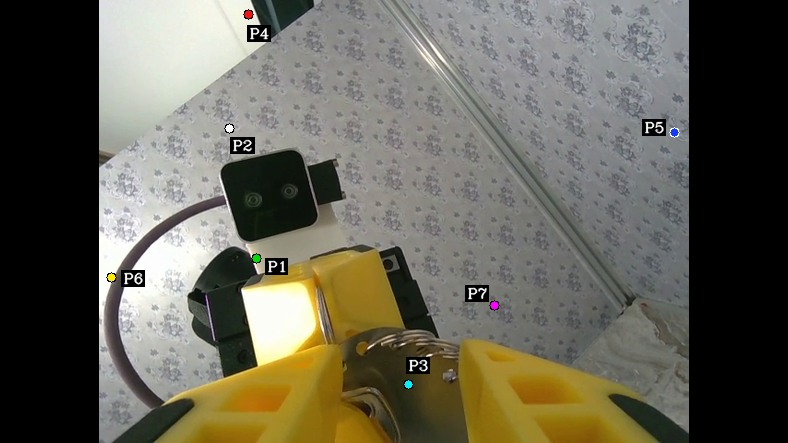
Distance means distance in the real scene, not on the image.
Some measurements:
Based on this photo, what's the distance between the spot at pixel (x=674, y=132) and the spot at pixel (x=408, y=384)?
542 mm
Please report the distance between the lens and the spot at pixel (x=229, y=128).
720 mm
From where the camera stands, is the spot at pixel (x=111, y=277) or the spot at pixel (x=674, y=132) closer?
the spot at pixel (x=674, y=132)
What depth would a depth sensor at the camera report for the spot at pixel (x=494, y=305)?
805 mm
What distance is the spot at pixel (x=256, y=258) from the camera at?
185 mm
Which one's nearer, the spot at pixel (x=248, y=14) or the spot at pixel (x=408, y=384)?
the spot at pixel (x=408, y=384)
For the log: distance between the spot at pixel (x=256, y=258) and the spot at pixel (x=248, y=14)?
2851 mm
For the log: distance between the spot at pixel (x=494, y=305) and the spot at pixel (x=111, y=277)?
778 mm
